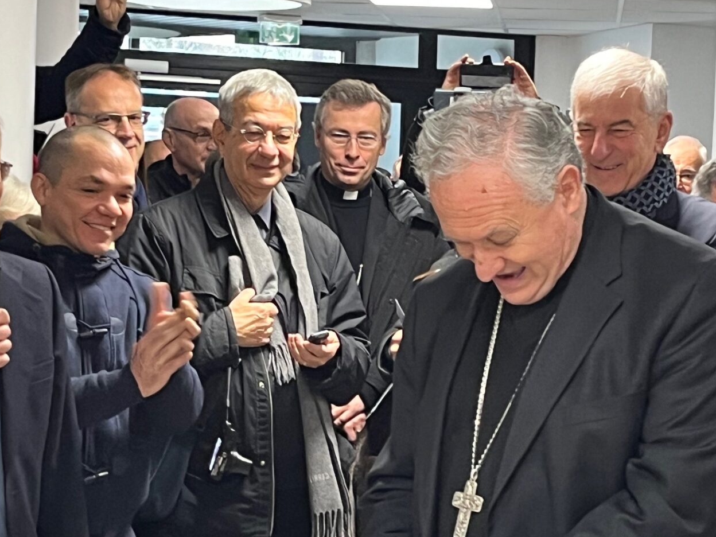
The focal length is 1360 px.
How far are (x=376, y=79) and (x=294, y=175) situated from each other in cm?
754

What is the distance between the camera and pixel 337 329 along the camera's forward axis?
7.81 feet

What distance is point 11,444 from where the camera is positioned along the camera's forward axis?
186 cm

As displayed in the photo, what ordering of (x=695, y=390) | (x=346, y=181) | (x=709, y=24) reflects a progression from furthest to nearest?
(x=709, y=24) → (x=346, y=181) → (x=695, y=390)

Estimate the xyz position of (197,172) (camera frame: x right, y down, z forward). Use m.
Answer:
(-0.32, -0.19, 2.70)

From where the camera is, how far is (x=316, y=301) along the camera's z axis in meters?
2.38

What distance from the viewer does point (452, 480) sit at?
1.59 metres

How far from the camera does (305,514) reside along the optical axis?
2.29 metres

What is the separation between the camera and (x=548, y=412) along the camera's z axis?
59.4 inches

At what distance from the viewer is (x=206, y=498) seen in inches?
87.5

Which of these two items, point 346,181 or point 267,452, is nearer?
point 267,452

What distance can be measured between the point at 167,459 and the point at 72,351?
0.31 meters

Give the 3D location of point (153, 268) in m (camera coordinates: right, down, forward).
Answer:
(-0.33, 0.00, 2.19)

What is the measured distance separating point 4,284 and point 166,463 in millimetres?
432

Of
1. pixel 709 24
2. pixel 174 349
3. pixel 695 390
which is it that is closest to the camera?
pixel 695 390

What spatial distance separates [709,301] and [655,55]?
28.5ft

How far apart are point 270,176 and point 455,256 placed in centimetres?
36

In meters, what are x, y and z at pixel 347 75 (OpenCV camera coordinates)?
(-0.07, -1.38, 9.82)

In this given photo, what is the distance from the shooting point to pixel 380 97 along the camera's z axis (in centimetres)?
281

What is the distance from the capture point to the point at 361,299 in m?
2.48

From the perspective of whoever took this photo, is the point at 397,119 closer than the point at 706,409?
No

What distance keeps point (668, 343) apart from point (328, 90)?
144cm

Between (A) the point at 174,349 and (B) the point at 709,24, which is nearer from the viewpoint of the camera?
(A) the point at 174,349
